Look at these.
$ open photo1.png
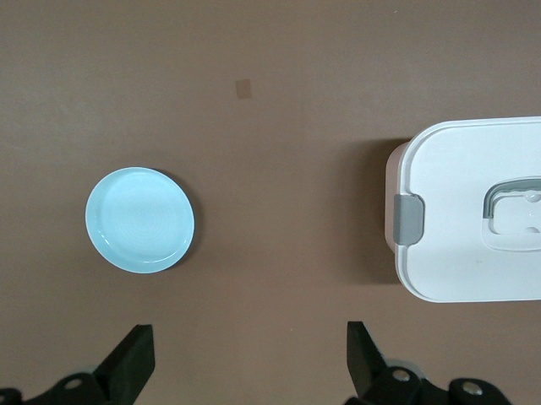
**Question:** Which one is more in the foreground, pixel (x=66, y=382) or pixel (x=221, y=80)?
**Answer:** pixel (x=66, y=382)

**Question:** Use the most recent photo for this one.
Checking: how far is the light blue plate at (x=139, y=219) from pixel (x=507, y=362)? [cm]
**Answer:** ~73 cm

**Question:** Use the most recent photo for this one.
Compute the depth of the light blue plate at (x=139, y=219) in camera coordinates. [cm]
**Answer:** ~57 cm

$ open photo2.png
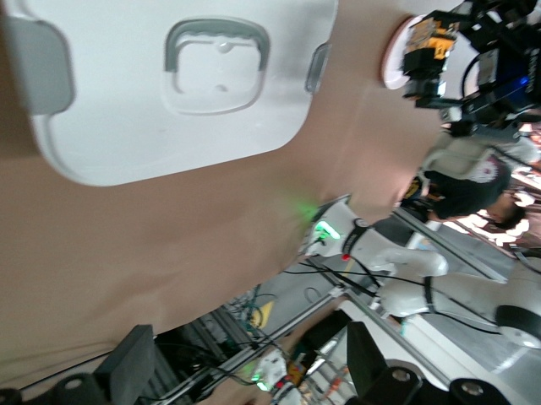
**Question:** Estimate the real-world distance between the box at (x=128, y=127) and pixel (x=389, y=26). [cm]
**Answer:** ~71 cm

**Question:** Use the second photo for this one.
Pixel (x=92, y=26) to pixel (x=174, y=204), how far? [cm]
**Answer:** ~40 cm

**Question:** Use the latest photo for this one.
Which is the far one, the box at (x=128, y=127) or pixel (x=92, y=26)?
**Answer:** the box at (x=128, y=127)

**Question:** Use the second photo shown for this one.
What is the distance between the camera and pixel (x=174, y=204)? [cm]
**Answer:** ~62 cm

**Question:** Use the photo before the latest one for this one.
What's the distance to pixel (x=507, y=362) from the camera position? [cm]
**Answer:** ~61 cm

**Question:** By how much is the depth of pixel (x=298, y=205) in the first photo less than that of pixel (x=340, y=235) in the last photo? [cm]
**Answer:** 48 cm

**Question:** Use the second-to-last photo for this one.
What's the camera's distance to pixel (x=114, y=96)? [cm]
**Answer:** ~53 cm

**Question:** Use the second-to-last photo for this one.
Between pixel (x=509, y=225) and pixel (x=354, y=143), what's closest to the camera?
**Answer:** pixel (x=509, y=225)

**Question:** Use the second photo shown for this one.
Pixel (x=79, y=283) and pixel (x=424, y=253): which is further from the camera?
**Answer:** pixel (x=424, y=253)

